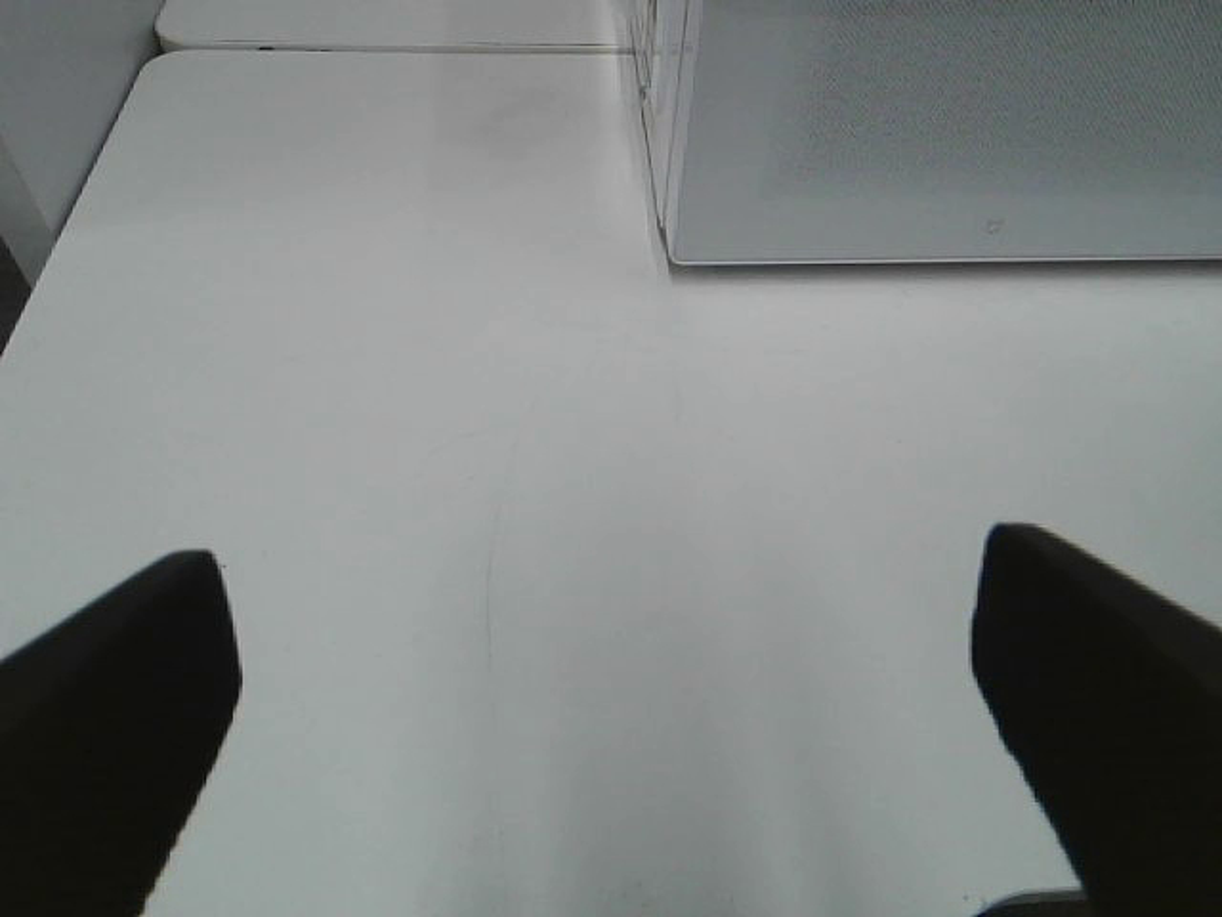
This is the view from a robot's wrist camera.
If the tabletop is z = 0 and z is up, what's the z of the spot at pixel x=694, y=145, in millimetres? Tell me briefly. It's 93 millimetres up.
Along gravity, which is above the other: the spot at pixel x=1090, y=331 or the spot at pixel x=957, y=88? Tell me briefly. The spot at pixel x=957, y=88 is higher.
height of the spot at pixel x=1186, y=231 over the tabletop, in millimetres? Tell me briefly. It's 31 millimetres up.
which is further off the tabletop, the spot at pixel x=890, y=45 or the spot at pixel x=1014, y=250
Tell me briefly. It's the spot at pixel x=890, y=45.
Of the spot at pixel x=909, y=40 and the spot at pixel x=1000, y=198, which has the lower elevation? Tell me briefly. The spot at pixel x=1000, y=198 is lower.
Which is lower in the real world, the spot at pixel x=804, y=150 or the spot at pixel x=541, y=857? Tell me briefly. The spot at pixel x=541, y=857 is lower.
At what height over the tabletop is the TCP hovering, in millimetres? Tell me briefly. I'd estimate 247 millimetres.
